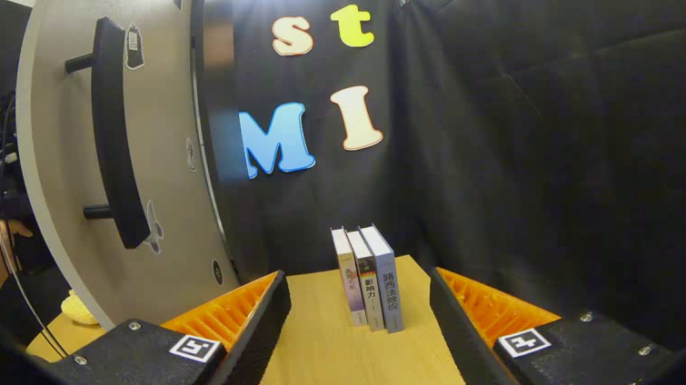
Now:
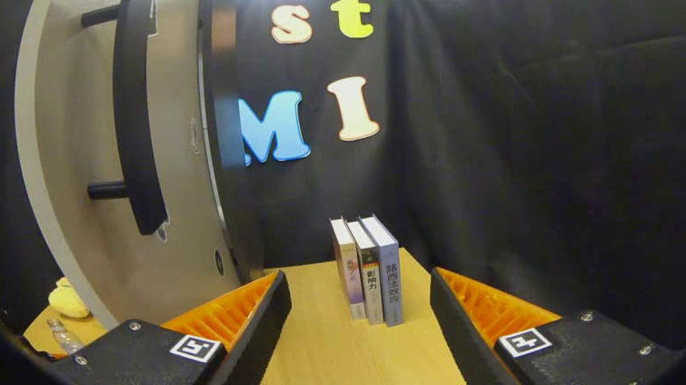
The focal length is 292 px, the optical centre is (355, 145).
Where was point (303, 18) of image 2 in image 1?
[304, 29]
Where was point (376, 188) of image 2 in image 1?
[381, 196]
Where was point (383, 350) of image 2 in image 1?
[382, 357]
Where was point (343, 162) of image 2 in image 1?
[347, 172]
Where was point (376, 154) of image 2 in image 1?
[380, 163]
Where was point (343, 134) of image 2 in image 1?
[347, 144]
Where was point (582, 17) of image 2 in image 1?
[578, 16]
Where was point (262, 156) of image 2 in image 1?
[268, 168]
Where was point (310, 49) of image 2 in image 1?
[311, 60]
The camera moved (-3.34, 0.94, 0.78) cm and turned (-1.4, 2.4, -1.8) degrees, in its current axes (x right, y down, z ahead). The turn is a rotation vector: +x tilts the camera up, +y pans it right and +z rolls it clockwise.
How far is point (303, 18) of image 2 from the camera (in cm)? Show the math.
In image 1: (304, 29)
Lens distortion: too large to triangulate
Estimated depth ≈ 125.7 cm
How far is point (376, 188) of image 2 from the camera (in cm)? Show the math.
In image 1: (381, 196)
Lens distortion: too large to triangulate
Estimated depth ≈ 121.6 cm
